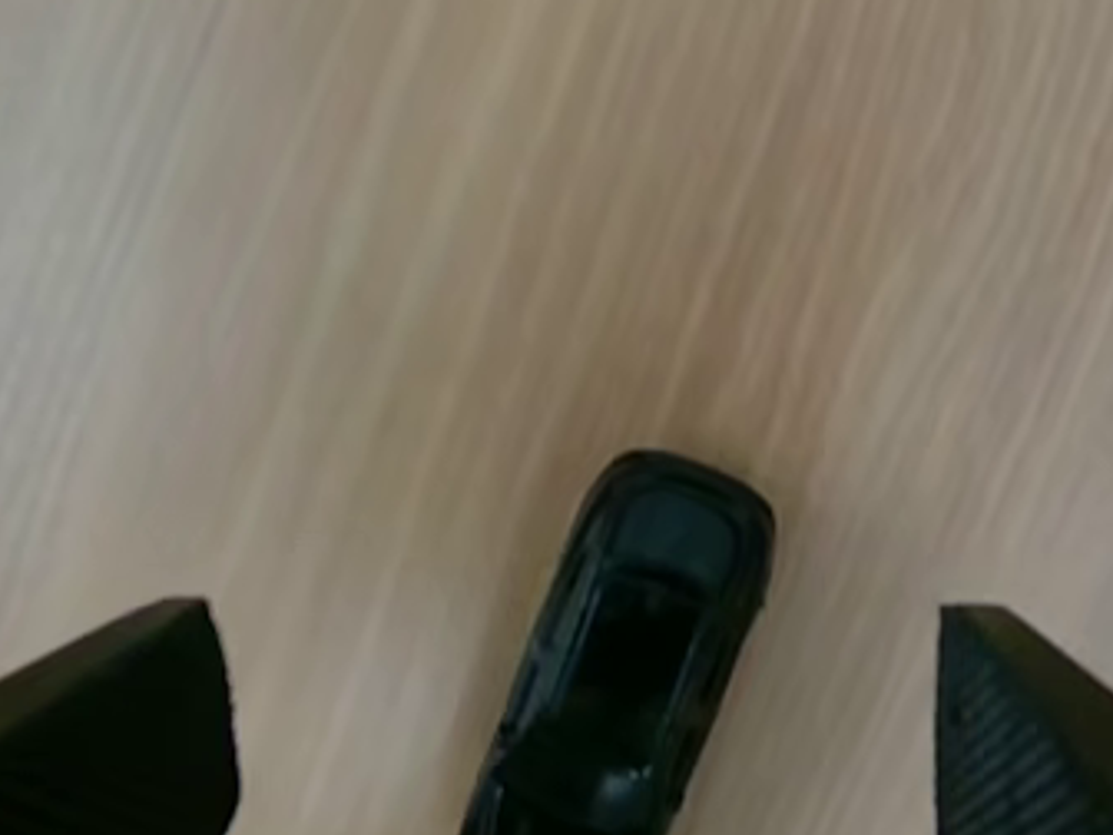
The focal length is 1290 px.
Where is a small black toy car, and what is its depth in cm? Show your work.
Position in the image: (664, 578)
Edge pixels: (524, 656), (708, 730)
Apparent size = sqrt((708 - 524)^2 + (730 - 656)^2) = 198 px
Physical size: about 2.7 cm
Depth = focal length * physical size / apparent size = 1290 * 2.7 / 198 = 17.6 cm
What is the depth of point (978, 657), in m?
0.11
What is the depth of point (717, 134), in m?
0.19
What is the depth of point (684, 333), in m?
0.19
